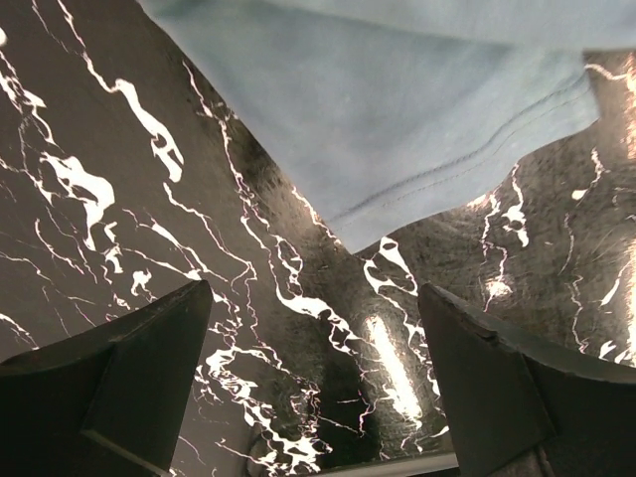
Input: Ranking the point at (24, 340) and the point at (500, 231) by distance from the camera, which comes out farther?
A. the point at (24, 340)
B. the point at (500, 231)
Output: A
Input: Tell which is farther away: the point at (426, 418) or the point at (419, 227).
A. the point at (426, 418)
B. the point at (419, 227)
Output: A
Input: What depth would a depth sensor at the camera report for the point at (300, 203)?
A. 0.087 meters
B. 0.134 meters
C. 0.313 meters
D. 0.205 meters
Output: D
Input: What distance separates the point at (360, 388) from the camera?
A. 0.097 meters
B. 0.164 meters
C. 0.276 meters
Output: C
